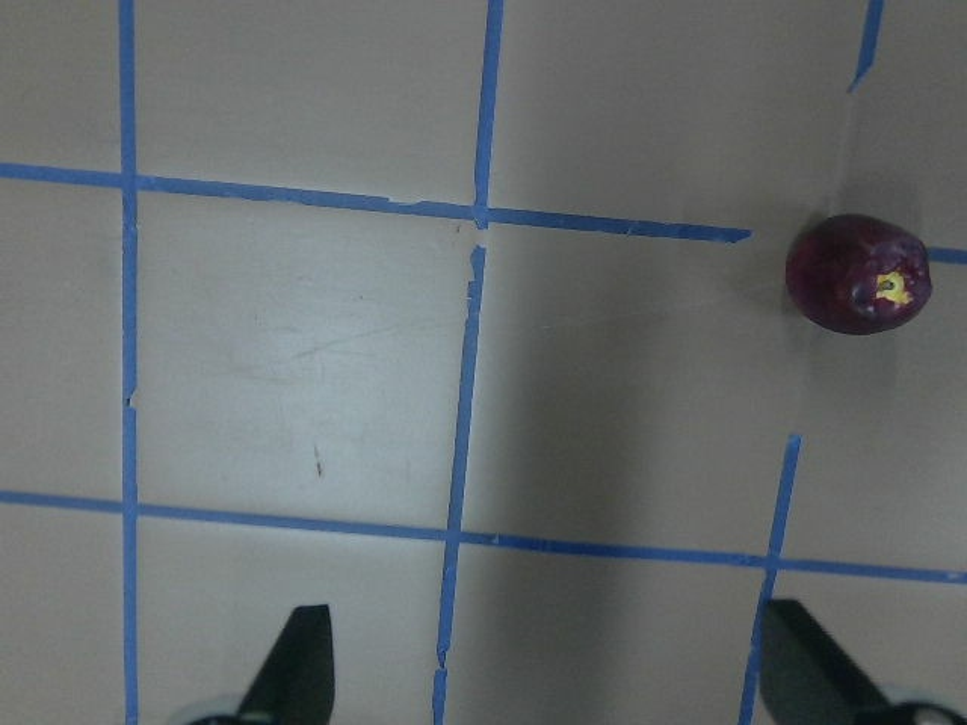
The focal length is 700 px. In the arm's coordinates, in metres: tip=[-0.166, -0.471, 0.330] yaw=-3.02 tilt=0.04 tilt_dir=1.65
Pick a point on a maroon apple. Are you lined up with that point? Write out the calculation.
Maroon apple: at (857, 271)
Where the gripper would land: (509, 373)
Offset right in the image ≈ 0.205 m
Offset up in the image ≈ 0.069 m
Image right, in the arm's axes = (cos(yaw), sin(yaw)) = (cos(-3.02), sin(-3.02)) = (-0.993, -0.121)
Image up, in the arm's axes = (-sin(yaw), cos(yaw)) = (0.121, -0.993)
Move = offset right × image right + offset up × image up = 0.205 × (-0.993, -0.121) + 0.069 × (0.121, -0.993) = (-0.195, -0.093) m
New position = tip + move = (-0.166, -0.471) + (-0.195, -0.093) = (-0.361, -0.564) m
Distance to move = √((-0.195)² + (-0.093)²) = 0.216 m
Lined up (within 0.02 m)? 0.216 ≥ 0.02, so no
